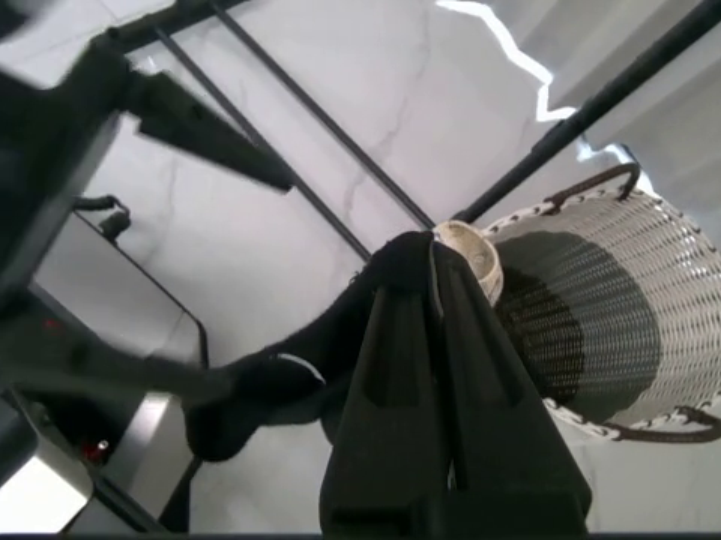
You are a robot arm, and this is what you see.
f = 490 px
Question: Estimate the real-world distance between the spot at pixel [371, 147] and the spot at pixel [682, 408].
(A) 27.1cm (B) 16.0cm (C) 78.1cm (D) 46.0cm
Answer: (C) 78.1cm

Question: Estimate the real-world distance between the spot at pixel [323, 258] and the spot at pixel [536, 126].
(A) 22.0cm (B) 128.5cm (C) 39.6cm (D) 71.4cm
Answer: (D) 71.4cm

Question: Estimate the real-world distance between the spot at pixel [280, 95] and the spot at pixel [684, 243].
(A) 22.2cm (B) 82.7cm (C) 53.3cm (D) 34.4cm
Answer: (B) 82.7cm

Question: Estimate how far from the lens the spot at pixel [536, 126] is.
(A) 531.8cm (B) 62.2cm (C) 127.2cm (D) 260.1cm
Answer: (C) 127.2cm

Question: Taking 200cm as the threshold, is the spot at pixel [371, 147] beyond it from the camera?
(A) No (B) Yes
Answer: (A) No

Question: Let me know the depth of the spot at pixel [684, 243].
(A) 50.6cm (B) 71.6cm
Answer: (B) 71.6cm

